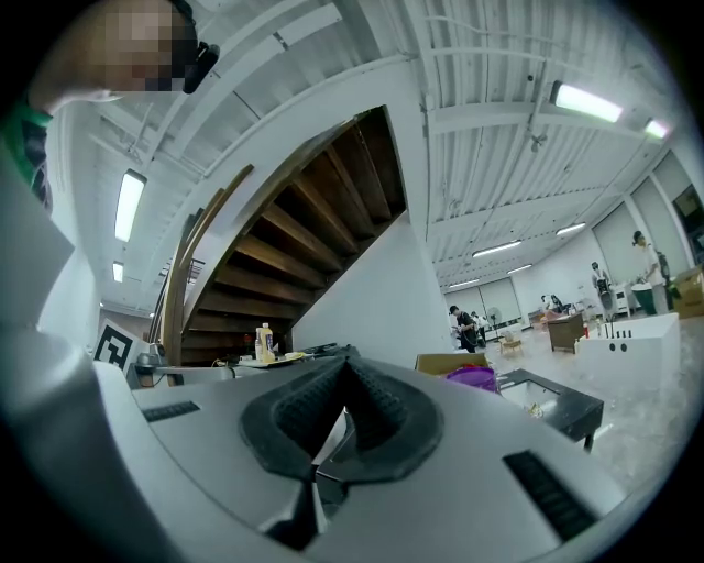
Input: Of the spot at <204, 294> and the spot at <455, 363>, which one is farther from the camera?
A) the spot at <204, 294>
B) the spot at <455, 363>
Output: B
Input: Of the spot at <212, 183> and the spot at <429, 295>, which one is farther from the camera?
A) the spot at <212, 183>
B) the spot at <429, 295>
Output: B
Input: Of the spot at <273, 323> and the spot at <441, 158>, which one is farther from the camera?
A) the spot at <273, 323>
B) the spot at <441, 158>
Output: A
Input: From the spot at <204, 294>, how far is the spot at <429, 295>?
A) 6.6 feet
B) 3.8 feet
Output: A
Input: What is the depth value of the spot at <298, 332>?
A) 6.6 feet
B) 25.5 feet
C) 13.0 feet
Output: A
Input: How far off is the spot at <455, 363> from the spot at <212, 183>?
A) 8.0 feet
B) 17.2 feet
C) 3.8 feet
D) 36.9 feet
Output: A
